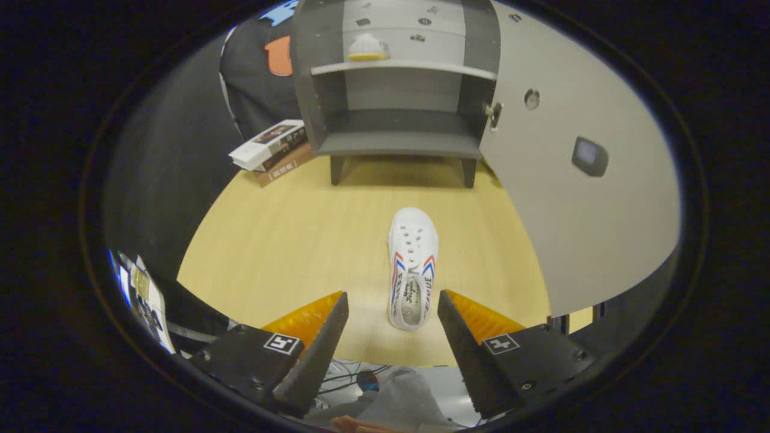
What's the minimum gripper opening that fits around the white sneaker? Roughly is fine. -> approx. 67 millimeters
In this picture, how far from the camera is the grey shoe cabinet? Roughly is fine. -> approx. 486 millimeters
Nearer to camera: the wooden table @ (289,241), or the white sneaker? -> the white sneaker
